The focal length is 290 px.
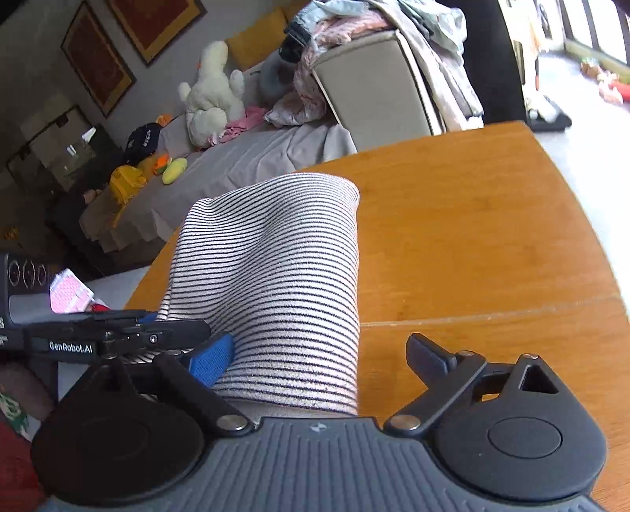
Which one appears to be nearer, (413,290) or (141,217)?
(413,290)

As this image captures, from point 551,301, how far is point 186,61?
2.13 metres

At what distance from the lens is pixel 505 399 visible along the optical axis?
5.5cm

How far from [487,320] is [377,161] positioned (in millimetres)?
249

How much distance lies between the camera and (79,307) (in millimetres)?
861

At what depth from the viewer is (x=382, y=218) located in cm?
26.0

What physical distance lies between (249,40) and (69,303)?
4.933 ft

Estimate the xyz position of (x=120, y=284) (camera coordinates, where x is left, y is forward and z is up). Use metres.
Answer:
(0.677, 0.846, -0.061)

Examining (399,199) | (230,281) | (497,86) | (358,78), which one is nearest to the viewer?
(230,281)

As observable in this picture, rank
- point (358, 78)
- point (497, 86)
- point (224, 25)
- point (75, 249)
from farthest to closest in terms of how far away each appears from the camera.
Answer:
point (75, 249) → point (224, 25) → point (497, 86) → point (358, 78)

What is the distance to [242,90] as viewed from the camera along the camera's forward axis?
1.21 metres

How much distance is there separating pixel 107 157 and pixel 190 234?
2.83 metres

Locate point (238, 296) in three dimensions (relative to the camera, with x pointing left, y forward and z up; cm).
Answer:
(4.7, 17.2, -1.7)

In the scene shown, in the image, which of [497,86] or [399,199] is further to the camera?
[497,86]

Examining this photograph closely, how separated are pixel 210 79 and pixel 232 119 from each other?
278mm

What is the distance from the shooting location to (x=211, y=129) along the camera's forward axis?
1.37 m

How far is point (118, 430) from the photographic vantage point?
4.4 cm

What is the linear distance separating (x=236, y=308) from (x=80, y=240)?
264.4 cm

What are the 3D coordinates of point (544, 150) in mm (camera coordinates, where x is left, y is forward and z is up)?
(-236, 220, 121)

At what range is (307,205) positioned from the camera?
0.20m

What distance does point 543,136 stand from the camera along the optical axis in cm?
100.1

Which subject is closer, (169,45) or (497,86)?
(497,86)

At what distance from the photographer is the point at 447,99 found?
0.67 metres
